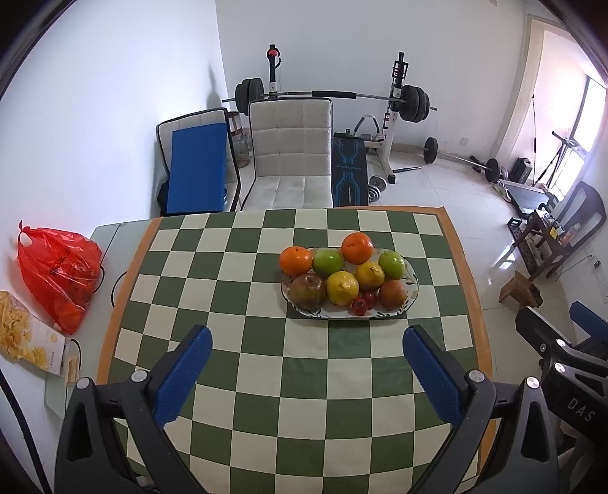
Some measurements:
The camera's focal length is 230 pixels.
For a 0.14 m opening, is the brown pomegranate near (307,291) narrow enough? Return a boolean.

True

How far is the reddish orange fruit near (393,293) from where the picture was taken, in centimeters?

39 cm.

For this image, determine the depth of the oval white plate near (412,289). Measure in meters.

0.44 m.

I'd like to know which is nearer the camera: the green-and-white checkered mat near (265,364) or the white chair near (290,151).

The green-and-white checkered mat.

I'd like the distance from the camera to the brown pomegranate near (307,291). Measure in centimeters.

40 cm.

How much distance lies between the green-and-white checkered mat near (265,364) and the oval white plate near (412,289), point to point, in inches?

13 in.

